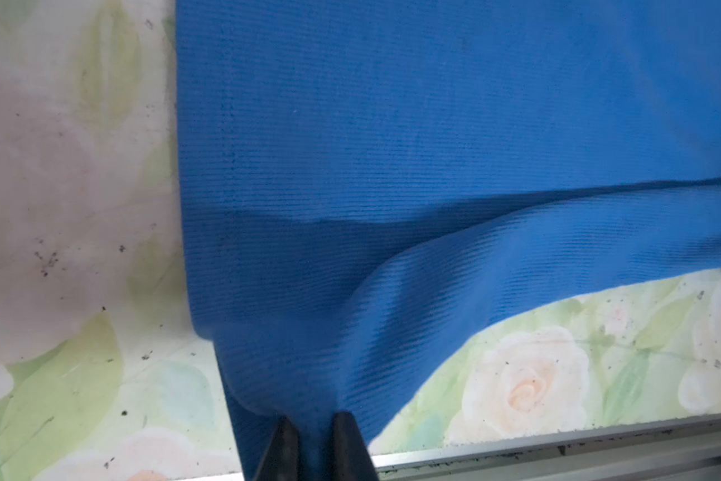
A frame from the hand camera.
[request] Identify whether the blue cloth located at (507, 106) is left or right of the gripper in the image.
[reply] I'd say right.
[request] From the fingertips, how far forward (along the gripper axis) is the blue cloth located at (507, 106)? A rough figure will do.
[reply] 94 millimetres in the pointing direction.
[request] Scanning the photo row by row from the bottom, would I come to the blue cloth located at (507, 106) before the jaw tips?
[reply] No.
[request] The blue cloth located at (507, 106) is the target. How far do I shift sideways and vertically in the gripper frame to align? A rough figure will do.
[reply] It's 79 millimetres to the right and 59 millimetres up.
